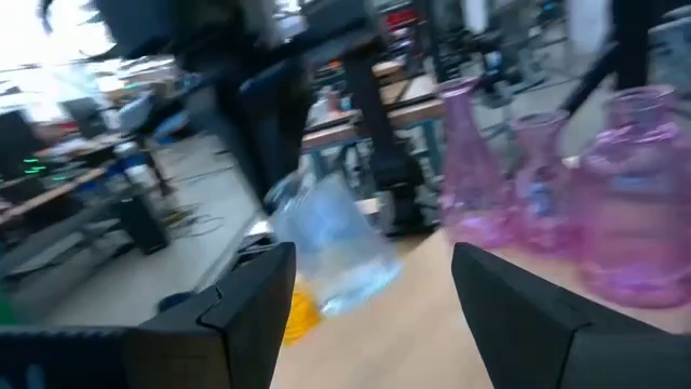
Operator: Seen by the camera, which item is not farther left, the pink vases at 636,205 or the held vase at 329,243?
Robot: The pink vases
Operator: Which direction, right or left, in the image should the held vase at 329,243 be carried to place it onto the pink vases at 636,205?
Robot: Right
